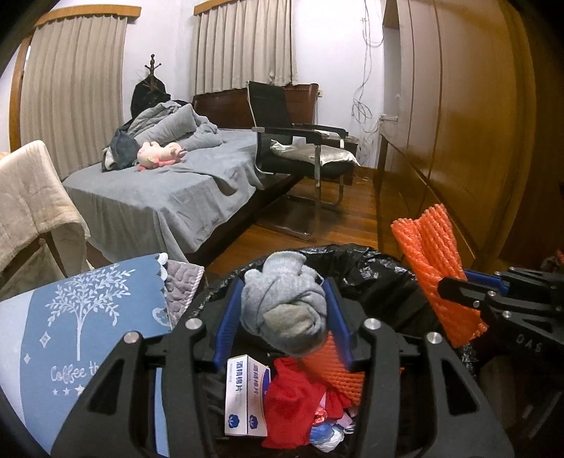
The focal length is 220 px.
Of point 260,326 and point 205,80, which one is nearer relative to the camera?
point 260,326

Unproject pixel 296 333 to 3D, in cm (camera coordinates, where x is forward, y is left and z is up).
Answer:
(9.3, -0.6, -4.8)

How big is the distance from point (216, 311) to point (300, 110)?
8.258ft

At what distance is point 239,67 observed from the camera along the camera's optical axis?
211.5 centimetres

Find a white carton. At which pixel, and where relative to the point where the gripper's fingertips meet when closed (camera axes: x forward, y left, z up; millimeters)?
(244, 400), offset (48, 42, -147)

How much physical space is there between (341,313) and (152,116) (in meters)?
1.844

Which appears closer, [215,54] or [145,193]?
[145,193]

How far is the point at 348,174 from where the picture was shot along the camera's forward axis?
2169 millimetres

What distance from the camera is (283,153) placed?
1211 millimetres

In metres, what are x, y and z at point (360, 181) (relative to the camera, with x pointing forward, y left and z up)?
(2.314, -0.863, 0.564)

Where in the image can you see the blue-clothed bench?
(71,327)

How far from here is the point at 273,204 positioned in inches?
66.14

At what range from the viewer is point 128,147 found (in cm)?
120.4

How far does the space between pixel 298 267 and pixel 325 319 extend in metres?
0.040

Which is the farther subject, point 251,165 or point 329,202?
point 329,202

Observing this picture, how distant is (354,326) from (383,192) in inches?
59.98

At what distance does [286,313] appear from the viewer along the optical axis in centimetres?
9.5

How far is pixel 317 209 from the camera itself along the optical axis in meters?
1.166

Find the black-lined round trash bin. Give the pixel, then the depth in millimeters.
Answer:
(366, 262), 289 millimeters

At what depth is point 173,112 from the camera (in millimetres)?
1297
